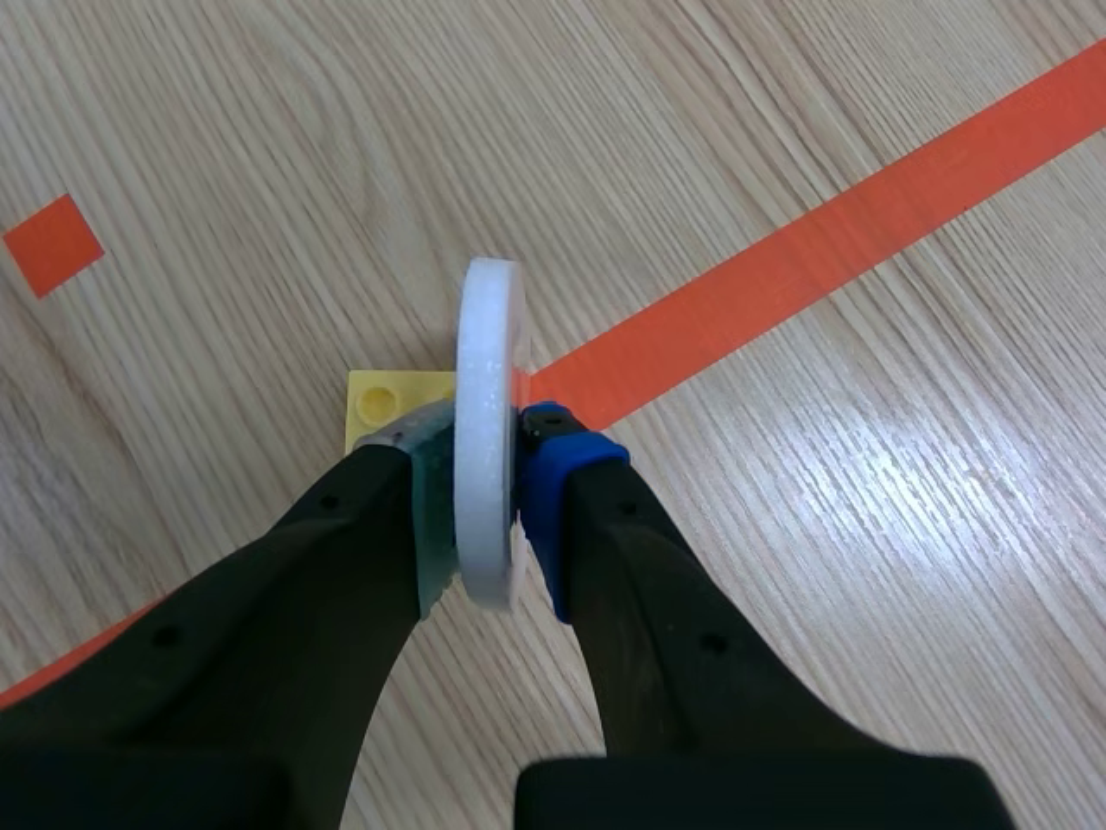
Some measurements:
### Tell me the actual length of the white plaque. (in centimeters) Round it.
5 cm

